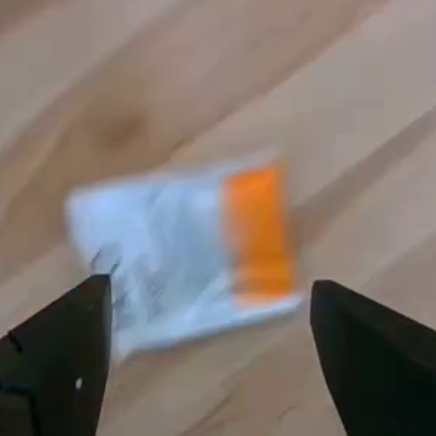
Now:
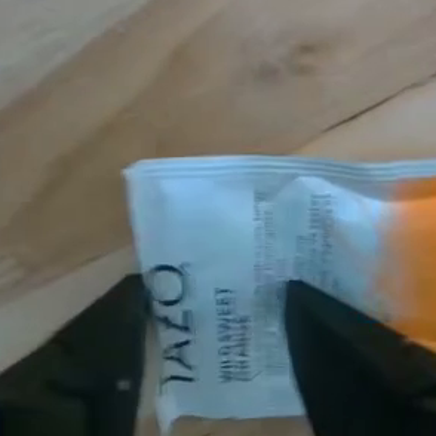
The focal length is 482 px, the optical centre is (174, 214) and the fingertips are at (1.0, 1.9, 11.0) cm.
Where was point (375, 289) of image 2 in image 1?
[224, 243]
